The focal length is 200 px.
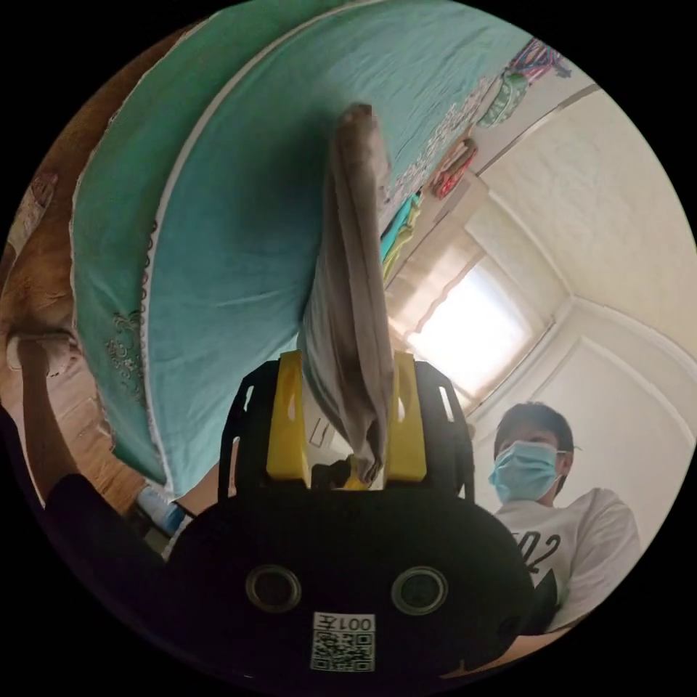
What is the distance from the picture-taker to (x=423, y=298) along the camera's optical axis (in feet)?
6.95

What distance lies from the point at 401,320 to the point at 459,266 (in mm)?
905

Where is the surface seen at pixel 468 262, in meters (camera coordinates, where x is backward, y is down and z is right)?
(-1.881, -0.987, 1.267)

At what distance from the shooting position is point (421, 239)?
1841 mm

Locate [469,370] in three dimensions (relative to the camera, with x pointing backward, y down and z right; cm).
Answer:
(-236.2, 21.7, 150.3)

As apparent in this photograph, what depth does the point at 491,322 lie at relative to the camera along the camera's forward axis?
210.6 cm

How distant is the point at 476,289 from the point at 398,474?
8.174 ft

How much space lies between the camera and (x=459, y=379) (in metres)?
2.43

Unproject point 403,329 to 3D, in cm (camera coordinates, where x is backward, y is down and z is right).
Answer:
(-232.0, -28.2, 59.7)

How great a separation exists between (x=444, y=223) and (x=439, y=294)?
777 millimetres

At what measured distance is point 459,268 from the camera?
1.92 m

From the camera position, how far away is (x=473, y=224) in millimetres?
1711

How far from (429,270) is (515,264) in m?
1.10

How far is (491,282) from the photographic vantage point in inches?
75.67

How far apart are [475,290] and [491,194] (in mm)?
1146

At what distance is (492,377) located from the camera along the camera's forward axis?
2354 millimetres

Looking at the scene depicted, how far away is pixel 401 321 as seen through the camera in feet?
7.49
